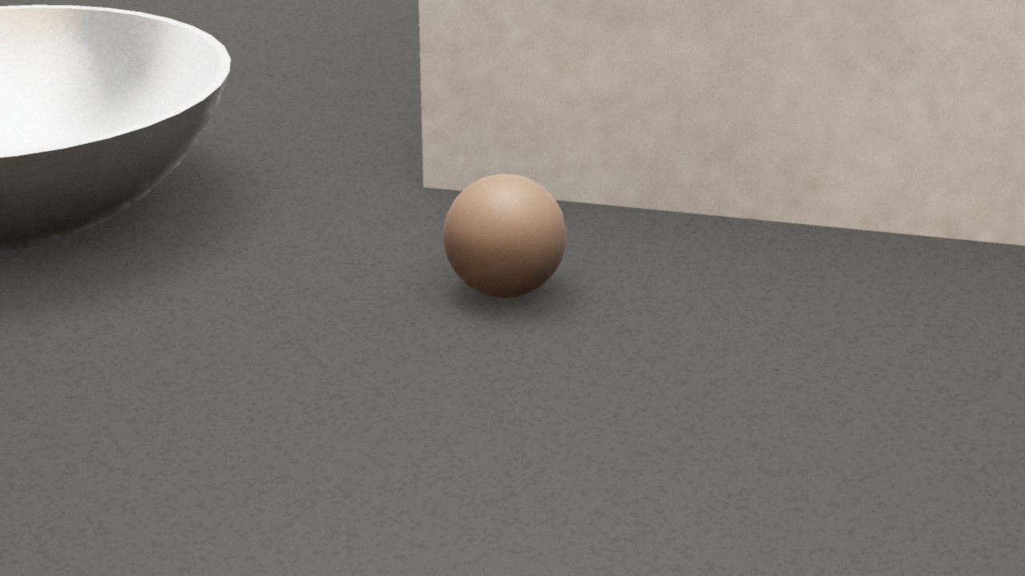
Distance from the surface at (46, 0) to the surface at (237, 322) (cm)?

Somewhere around 36.2 cm.

What's the range from the camera to the ball located at (504, 235) (cm)?

Looks like 51.0 cm.

Please give distance of the surface at (988, 78) from the ball located at (504, 235). (in cm)

It comes to 16.1 cm.

Where along the depth axis is the surface at (625, 168), counting from the camera (cm)?

59.1 cm from the camera.

